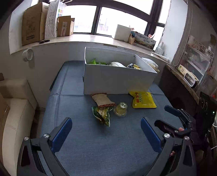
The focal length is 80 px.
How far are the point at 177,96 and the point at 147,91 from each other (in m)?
1.15

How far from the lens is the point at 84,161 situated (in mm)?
145

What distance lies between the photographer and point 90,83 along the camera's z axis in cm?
26.2

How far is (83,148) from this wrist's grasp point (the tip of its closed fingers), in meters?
0.12

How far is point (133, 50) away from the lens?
50.1 cm

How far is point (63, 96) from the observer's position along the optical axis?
0.27m

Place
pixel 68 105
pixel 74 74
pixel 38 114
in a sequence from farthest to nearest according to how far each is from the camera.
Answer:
pixel 38 114 → pixel 74 74 → pixel 68 105

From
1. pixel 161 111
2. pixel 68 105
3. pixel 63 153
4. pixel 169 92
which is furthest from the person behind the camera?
pixel 169 92

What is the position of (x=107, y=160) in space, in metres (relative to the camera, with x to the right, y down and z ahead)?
(0.000, 0.163, 0.157)

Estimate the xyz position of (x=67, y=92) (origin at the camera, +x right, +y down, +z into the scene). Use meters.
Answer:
(-0.144, -0.004, 0.283)

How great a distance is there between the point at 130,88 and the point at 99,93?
124 millimetres

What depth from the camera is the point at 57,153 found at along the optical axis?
13.8 centimetres

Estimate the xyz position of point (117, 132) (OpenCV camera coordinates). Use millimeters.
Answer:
(29, 110, 219)

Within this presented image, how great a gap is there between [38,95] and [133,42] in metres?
1.06

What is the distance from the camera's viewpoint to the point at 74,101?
0.863 feet

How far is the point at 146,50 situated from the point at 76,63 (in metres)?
0.74

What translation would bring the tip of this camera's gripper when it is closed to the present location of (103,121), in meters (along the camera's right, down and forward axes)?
(-0.009, 0.038, 0.080)

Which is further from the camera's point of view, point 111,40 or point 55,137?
point 111,40

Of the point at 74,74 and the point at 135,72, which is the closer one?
the point at 135,72

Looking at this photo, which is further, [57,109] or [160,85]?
[160,85]

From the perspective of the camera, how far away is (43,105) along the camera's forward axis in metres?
0.70

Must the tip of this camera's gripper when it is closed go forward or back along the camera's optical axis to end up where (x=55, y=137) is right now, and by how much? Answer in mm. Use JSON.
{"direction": "back", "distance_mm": 67}

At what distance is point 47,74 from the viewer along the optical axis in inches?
19.17

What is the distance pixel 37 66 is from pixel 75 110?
503mm

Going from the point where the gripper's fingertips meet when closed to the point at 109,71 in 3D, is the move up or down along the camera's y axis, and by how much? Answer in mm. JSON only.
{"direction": "up", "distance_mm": 102}

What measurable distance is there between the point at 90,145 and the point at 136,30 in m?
1.28

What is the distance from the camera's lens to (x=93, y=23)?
2.294 ft
